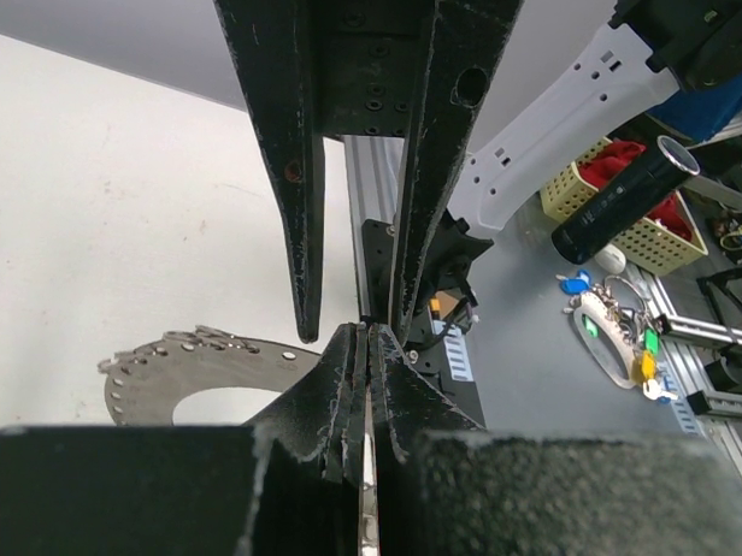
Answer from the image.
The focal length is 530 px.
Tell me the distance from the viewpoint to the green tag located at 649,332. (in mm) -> About 764 millimeters
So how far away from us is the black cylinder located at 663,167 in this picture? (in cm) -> About 66.6 centimeters
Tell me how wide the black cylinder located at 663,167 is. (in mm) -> About 65 millimeters
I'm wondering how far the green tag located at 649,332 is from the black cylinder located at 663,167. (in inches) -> About 9.7 inches
